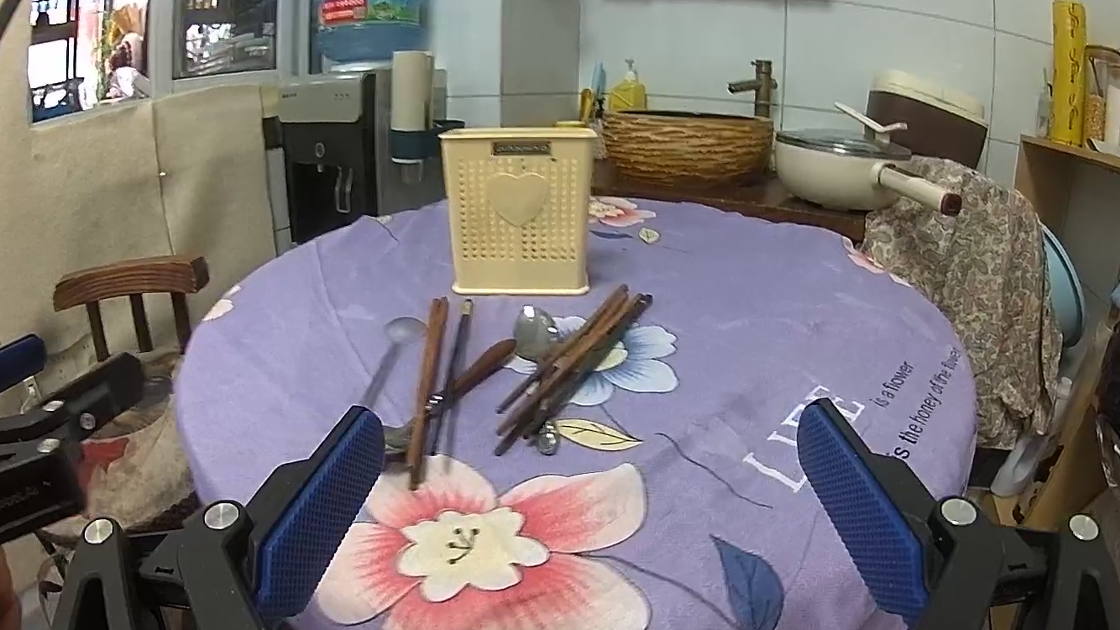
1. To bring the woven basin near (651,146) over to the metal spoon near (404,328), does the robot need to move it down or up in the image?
down
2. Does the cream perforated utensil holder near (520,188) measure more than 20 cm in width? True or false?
false
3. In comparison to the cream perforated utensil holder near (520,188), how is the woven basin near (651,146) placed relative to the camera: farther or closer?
farther
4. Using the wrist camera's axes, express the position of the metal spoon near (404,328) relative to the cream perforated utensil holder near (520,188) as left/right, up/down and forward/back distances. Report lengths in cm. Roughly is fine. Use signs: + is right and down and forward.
(-9, +12, -5)
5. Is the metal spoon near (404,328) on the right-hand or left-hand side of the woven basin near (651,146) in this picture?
left
